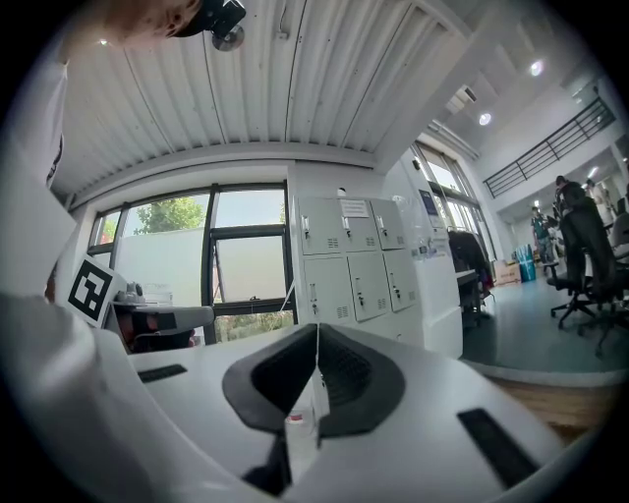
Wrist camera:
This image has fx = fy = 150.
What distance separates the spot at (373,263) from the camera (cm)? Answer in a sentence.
Looking through the camera, the spot at (373,263) is about 100.5 cm away.
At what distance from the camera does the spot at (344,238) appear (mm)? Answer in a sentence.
The range from the camera to the spot at (344,238) is 1011 mm.
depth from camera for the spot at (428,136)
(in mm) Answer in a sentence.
From where the picture was taken, the spot at (428,136) is about 3073 mm away.
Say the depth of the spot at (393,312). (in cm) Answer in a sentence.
Looking through the camera, the spot at (393,312) is about 93.8 cm away.
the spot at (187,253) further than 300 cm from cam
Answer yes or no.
no
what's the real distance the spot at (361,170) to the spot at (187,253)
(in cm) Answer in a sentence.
The actual distance between the spot at (361,170) and the spot at (187,253) is close to 246.6 cm.
